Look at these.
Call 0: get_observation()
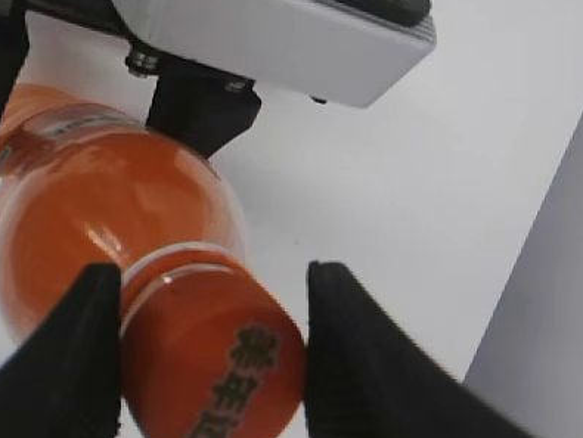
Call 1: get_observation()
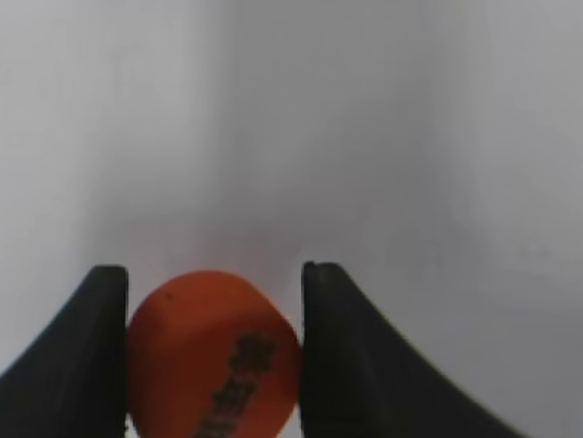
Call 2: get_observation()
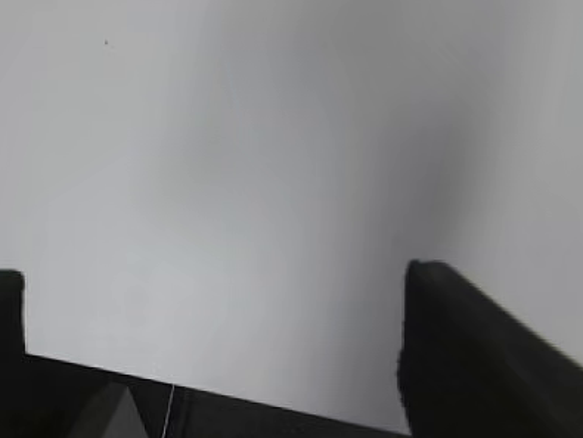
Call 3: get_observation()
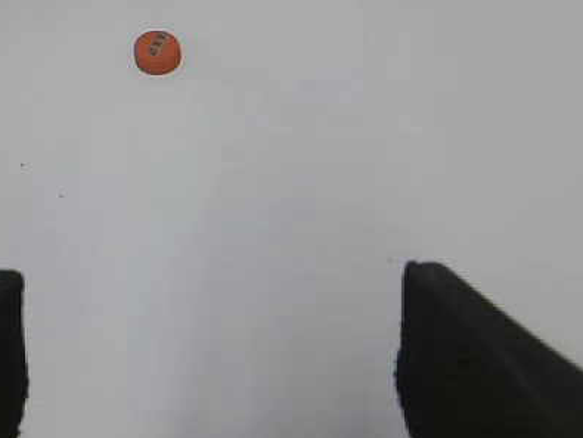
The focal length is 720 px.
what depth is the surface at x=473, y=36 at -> 49 centimetres
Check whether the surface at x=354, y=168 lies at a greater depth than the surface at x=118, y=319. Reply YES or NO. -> YES
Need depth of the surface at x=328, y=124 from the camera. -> 44 centimetres
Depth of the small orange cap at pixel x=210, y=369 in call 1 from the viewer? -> 10 centimetres
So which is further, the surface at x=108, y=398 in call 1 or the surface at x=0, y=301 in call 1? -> The surface at x=0, y=301 in call 1
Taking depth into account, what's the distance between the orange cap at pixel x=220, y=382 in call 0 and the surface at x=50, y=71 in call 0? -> 24 centimetres
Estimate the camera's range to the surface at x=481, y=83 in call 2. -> 33 centimetres
